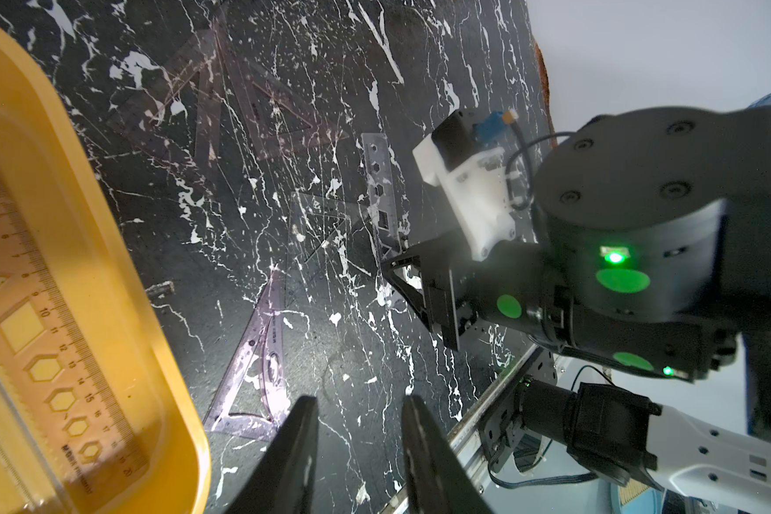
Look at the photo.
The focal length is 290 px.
> How far must I translate sideways so my jaws align with the purple set square located at <251, 374>? I need it in cm.
Left by 8.1 cm
> How far past the fingertips, in the pointing direction, is the purple set square located at <251, 374>? I need it in cm.
About 9.1 cm
